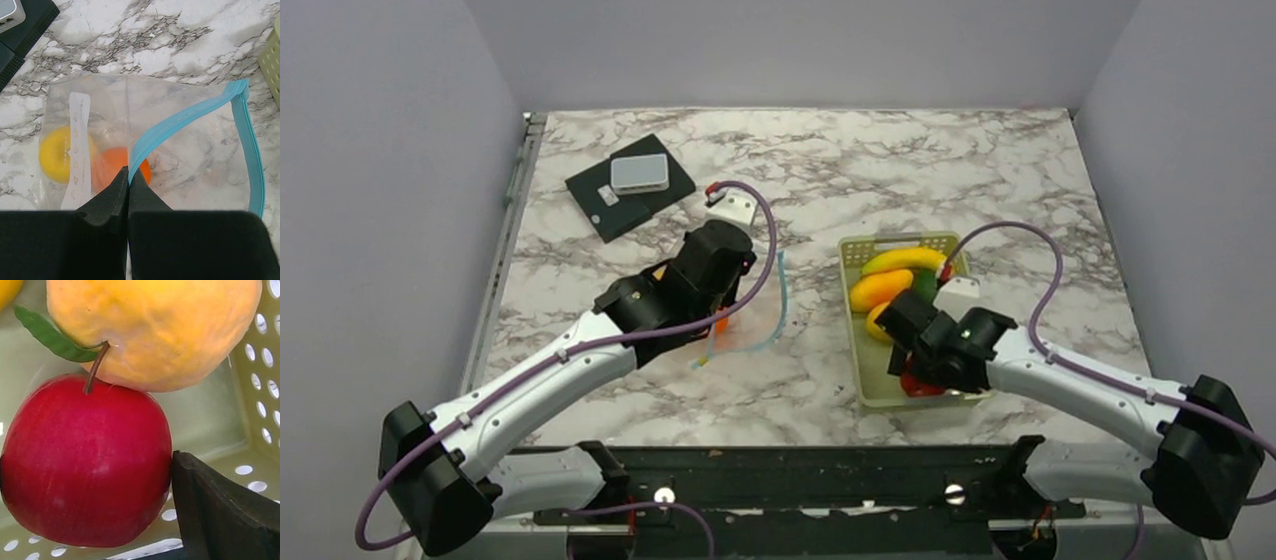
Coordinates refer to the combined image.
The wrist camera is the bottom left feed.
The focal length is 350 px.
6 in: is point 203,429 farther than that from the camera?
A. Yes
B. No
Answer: A. Yes
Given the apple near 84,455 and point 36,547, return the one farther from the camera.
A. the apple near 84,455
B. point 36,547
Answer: B. point 36,547
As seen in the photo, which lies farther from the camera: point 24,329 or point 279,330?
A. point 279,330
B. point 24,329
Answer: B. point 24,329
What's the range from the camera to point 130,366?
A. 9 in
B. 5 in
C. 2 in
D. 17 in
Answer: B. 5 in
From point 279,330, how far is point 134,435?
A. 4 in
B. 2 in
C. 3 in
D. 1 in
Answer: C. 3 in
